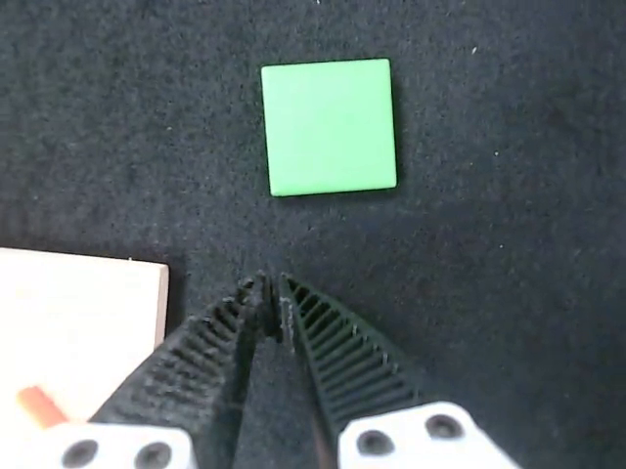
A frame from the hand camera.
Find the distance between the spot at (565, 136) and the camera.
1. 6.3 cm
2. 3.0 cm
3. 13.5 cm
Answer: 3
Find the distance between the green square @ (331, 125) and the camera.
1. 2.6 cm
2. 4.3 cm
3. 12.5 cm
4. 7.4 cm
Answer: 3
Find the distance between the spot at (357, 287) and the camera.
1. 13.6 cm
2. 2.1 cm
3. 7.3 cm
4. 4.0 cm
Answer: 1
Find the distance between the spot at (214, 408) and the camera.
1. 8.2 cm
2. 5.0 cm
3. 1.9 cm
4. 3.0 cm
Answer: 1
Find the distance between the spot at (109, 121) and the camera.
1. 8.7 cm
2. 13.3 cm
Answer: 2
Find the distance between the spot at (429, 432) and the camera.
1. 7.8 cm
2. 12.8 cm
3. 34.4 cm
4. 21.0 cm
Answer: 1
